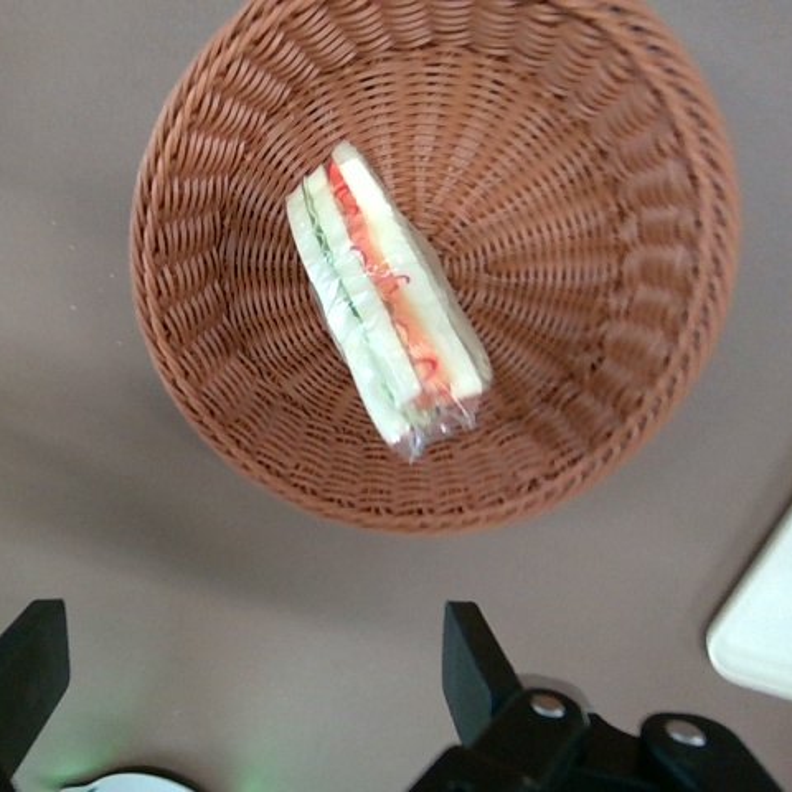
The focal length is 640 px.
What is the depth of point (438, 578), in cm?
44.9
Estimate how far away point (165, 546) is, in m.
0.475
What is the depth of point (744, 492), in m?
0.388
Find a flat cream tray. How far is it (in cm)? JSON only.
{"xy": [782, 619], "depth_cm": 41.6}
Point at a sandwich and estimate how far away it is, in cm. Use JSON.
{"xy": [385, 297], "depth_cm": 28.2}
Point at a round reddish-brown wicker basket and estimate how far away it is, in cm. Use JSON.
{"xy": [256, 414], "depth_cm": 38.8}
